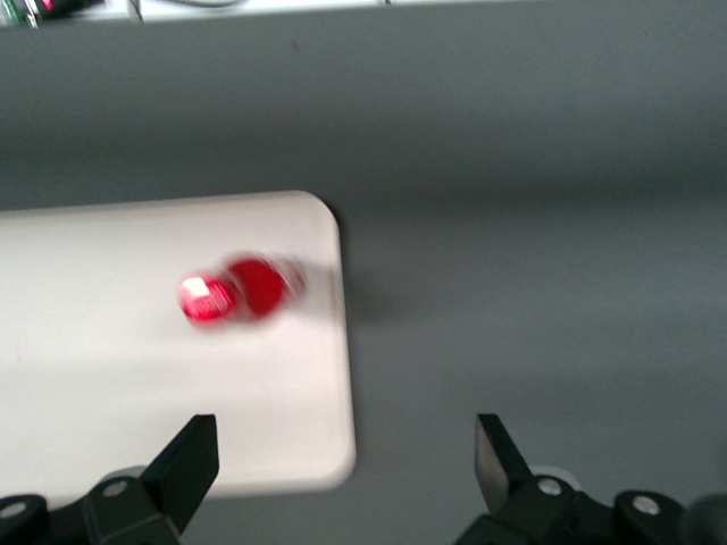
How far back from the lens is the tray at x=102, y=375?
(A) 16 cm (B) 40 cm (C) 25 cm
(B)
How far away from the viewer does the spot at x=356, y=427 sit?
(A) 41 cm (B) 62 cm
(A)
How far away from the viewer does the spot at x=333, y=442 sit?
(A) 69 cm (B) 14 cm (C) 24 cm (D) 41 cm
(D)
Give the depth of the spot at x=75, y=41 relative to the camera.
(A) 40 cm (B) 66 cm
(A)
Let me know the depth of the spot at x=269, y=481.
(A) 58 cm (B) 41 cm (C) 83 cm (D) 118 cm
(B)
How much distance separates the camera from the spot at x=442, y=298?
(A) 41 cm (B) 19 cm
(A)
What distance separates the spot at x=329, y=378 from the camera?
(A) 66 cm (B) 107 cm (C) 25 cm (D) 41 cm
(D)
